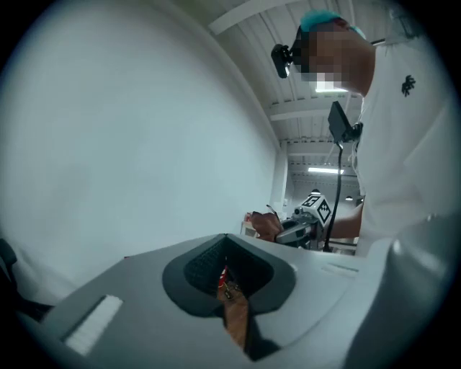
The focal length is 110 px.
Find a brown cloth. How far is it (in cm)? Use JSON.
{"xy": [266, 225], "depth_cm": 26.7}
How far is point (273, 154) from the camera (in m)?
2.198
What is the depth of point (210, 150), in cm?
89.9
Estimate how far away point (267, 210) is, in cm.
200.7
